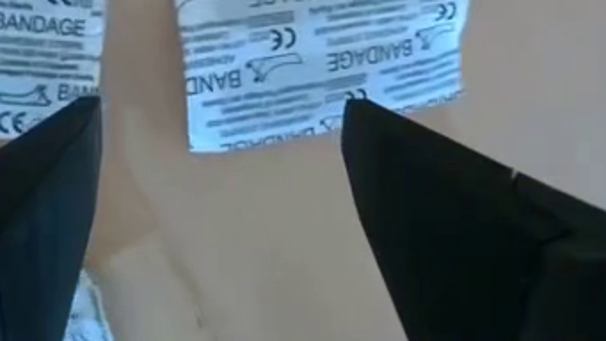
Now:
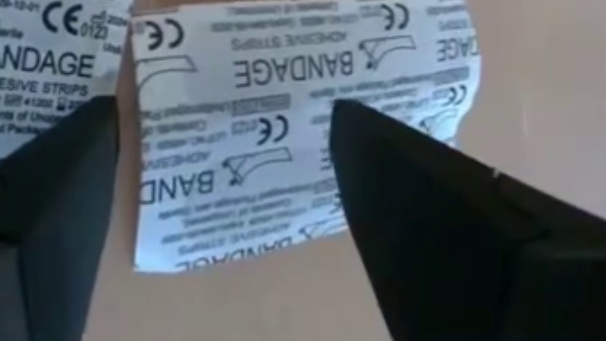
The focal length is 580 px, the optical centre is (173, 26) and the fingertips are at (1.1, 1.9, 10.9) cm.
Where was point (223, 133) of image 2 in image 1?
[243, 41]
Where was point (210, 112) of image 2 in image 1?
[231, 26]
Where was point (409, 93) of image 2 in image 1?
[398, 8]
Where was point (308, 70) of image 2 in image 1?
out of view
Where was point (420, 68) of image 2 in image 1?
out of view
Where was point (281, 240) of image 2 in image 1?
[305, 130]
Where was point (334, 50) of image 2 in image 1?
out of view
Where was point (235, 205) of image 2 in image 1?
[261, 97]
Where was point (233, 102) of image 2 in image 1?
[248, 17]
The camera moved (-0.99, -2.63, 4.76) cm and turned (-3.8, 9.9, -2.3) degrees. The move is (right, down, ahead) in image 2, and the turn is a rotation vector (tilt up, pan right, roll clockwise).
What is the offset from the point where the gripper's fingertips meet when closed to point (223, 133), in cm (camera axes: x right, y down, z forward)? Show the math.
Same point in image 1: (243, 41)
Lens distortion: small
Corrected for the turn = (243, 41) rotated by (3.8, -9.9, 2.3) degrees = (143, 3)
Disparity in y = 3 - 133 = -130 px
Pixels from centre = 3 - 26 = -23 px
Depth = (focal length * move down - pixels from centre * move ahead) / disparity = (580 * (-2.63) - (-23) * 4.76) / (-130) = (-1525.4 - (-109.48)) / (-130) = -1415.92 / (-130) = 10.9 cm
Right of the camera = (x - centre x) * depth / focal length = (223 - 173) * 10.9 / 580 = 0.9 cm
Down from the camera = (y - centre y) * depth / focal length = (133 - 26) * 10.9 / 580 = 2.0 cm
From the fingertips = (right, down, depth) - fingertips = (0.9, 2.0, 10.9) - (1.1, 1.9, 10.9) = (-0.2, 0.1, 0.0) cm
Would closing now pinch that exact spot? yes
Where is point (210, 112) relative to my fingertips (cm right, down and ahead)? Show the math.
Same point in image 1: (231, 26)
Lens distortion: small
Corrected for the turn = (231, 26) rotated by (3.8, -9.9, 2.3) degrees = (131, -12)
Disparity in y = -12 - 112 = -124 px
Pixels from centre = -12 - 26 = -38 px
Depth = (focal length * move down - pixels from centre * move ahead) / disparity = (580 * (-2.63) - (-38) * 4.76) / (-124) = (-1525.4 - (-180.88)) / (-124) = -1344.52 / (-124) = 10.8 cm
Right of the camera = (x - centre x) * depth / focal length = (210 - 173) * 10.8 / 580 = 0.7 cm
Down from the camera = (y - centre y) * depth / focal length = (112 - 26) * 10.8 / 580 = 1.6 cm
From the fingertips = (right, down, depth) - fingertips = (0.7, 1.6, 10.8) - (1.1, 1.9, 10.9) = (-0.4, -0.3, -0.1) cm
Would closing now pinch that exact spot? yes
